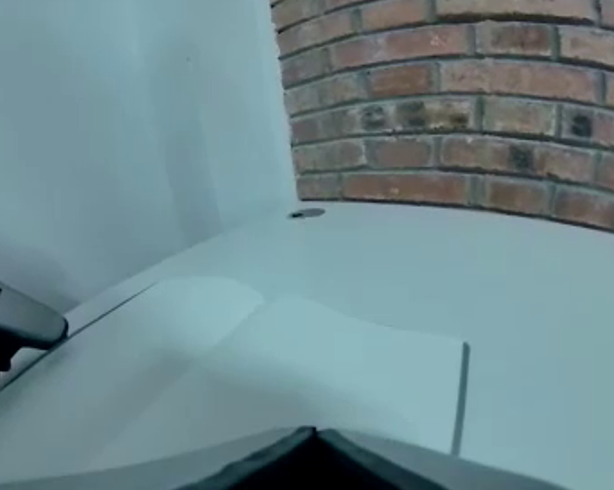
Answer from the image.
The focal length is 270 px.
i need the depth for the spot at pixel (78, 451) 0.102 meters
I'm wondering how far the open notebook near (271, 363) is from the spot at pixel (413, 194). 0.413 meters
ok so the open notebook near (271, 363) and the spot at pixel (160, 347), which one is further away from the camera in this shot the spot at pixel (160, 347)
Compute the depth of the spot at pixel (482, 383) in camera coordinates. 0.121 meters
